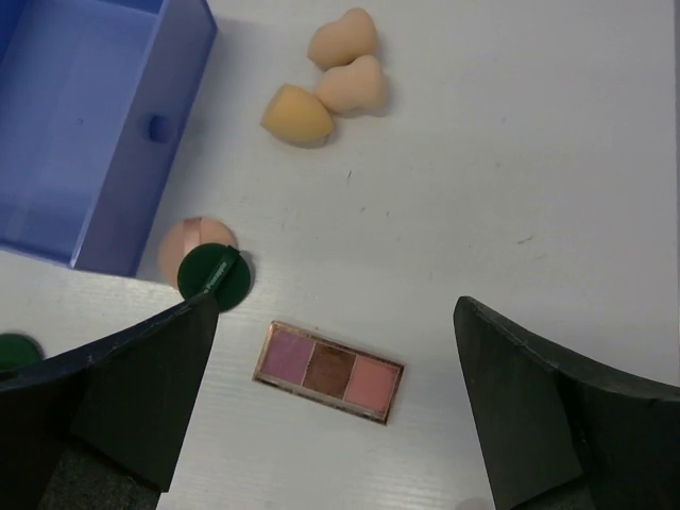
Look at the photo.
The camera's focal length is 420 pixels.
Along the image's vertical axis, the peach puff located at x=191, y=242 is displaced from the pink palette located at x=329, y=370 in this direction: up.
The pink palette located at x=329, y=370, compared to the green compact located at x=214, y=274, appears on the right side in the image.
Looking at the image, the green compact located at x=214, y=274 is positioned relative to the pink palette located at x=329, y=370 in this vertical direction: up.
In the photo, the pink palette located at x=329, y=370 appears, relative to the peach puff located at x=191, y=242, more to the right.
